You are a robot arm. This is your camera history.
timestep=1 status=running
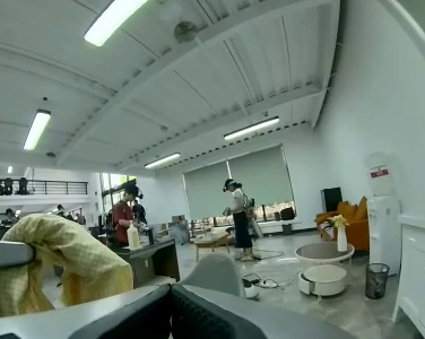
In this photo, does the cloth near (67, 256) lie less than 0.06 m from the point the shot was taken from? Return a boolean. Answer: false
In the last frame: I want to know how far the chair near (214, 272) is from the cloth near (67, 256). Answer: About 0.88 m apart.
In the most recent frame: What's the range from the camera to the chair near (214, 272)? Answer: It's about 0.85 m away.
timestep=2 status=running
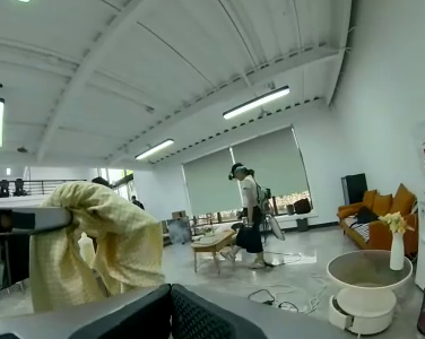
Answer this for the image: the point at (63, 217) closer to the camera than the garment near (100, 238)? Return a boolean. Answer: true
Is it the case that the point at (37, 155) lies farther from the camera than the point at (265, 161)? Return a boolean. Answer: false
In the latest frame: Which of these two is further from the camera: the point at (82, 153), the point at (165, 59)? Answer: The farther one is the point at (82, 153).
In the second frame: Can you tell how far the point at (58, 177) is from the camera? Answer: The point at (58, 177) sits about 4.16 m away.
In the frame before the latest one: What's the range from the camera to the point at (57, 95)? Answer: 1.68 m from the camera.
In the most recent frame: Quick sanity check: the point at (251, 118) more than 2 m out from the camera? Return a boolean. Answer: true
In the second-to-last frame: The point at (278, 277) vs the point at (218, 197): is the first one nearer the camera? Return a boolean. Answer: true
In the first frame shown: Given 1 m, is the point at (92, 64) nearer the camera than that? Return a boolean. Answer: false
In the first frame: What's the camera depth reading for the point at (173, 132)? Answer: Its depth is about 3.79 m.
